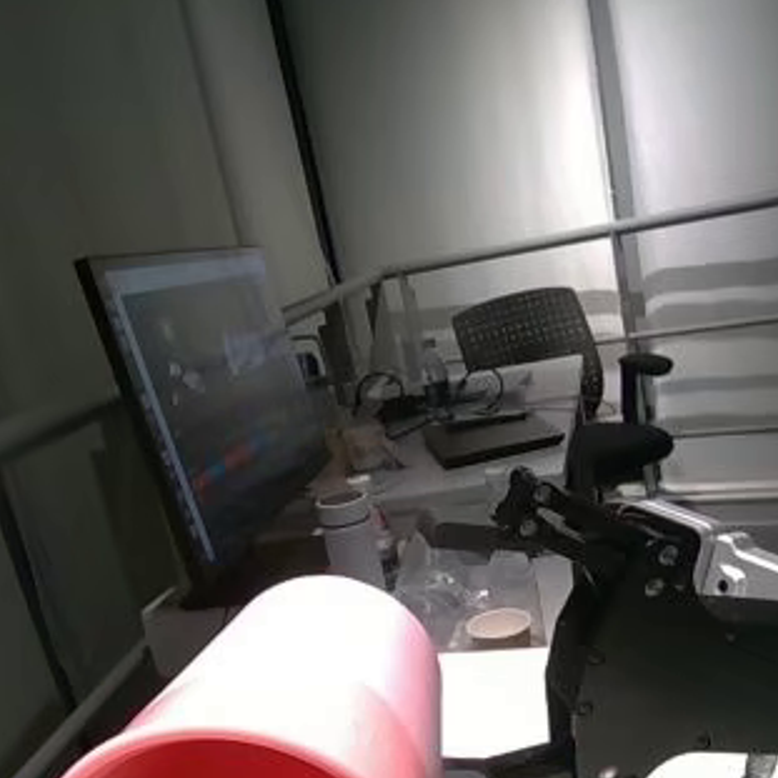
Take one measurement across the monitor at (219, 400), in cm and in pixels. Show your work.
Real size ≈ 36.2 cm
Edge pixels: (166, 256), (265, 526)
Apparent size = √((265 - 166)² + (526 - 256)²) = 288 px
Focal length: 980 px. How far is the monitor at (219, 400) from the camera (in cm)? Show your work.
Depth = focal length · real size / apparent size = 980 · 36.2 / 288 = 123.2 cm
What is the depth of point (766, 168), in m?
2.903
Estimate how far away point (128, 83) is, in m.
2.036
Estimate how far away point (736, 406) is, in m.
3.202
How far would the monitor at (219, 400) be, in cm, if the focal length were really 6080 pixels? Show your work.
Depth = focal length · real size / apparent size = 6080 · 36.2 / 288 = 764.2 cm
